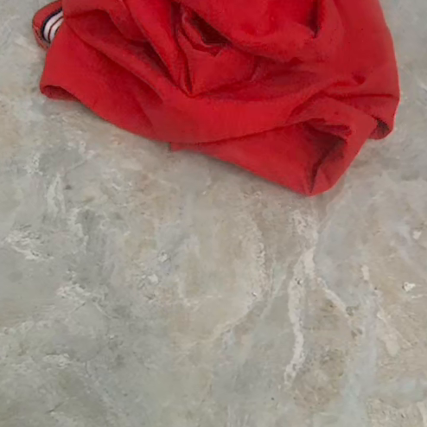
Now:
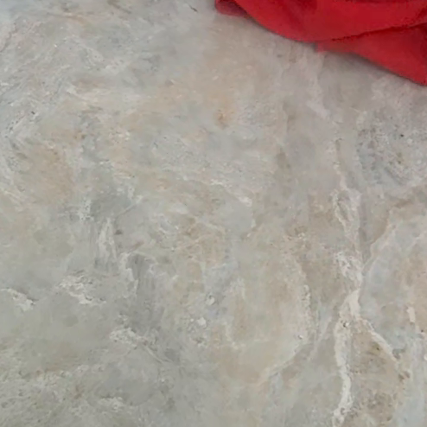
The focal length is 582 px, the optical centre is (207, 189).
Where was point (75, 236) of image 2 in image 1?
[22, 190]
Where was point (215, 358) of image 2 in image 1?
[166, 314]
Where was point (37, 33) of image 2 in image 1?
out of view
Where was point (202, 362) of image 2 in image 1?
[153, 318]
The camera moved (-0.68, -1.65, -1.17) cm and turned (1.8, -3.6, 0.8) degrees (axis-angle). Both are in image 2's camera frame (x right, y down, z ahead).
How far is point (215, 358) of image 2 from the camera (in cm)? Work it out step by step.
In image 1: (166, 314)
Lens distortion: small, but non-square pixels can throw off triangulation
Depth ≈ 37.2 cm
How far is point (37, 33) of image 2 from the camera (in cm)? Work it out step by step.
In image 1: out of view, so can't triangulate
Depth ≈ 54.5 cm
